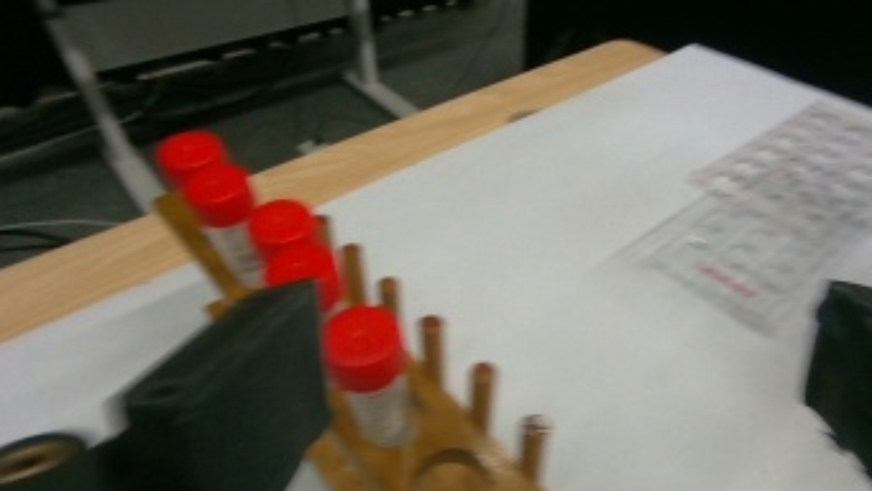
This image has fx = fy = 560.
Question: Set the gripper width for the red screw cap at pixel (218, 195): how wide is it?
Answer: 0.018 metres

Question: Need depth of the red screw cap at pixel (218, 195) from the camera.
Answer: 0.176 metres

